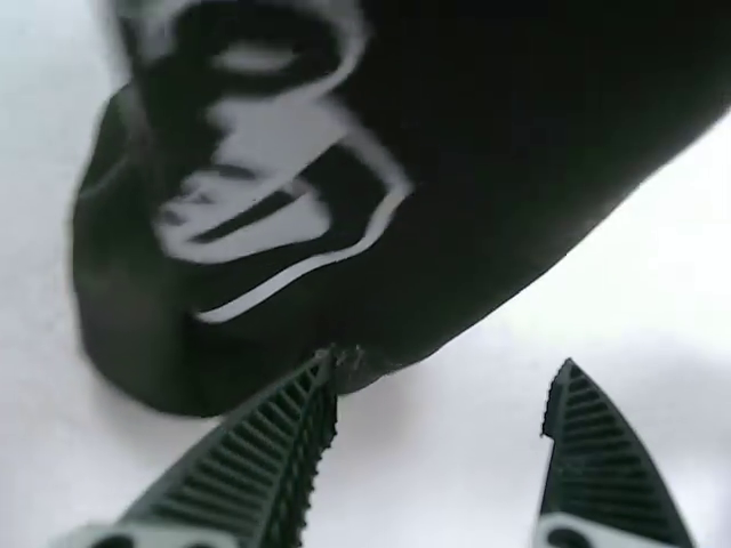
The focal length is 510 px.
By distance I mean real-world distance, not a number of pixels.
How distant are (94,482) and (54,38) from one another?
20.5cm

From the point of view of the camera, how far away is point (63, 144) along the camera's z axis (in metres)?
0.24

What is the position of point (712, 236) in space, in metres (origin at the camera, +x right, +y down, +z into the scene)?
(0.150, -0.016, 0.224)

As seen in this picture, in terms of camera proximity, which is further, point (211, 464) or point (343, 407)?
point (343, 407)

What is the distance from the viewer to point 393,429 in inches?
9.02

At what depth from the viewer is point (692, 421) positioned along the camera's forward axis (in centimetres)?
22.3

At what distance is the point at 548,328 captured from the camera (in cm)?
22.7

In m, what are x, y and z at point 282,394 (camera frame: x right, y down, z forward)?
(-0.018, 0.025, 0.108)

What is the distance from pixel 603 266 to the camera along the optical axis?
0.742ft

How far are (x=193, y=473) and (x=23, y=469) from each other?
205mm

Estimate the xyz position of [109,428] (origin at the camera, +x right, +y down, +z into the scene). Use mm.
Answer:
(-117, 70, 235)

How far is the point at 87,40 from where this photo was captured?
23.8 centimetres

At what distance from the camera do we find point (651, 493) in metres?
0.08

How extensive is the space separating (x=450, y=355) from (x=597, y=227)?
0.281 ft

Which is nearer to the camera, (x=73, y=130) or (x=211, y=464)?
(x=211, y=464)

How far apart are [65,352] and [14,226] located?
63 mm

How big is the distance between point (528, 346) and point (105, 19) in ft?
0.80

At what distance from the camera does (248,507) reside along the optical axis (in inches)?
3.25

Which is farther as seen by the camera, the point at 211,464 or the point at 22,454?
the point at 22,454

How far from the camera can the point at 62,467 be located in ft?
0.77

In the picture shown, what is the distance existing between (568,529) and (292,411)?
5.4 centimetres
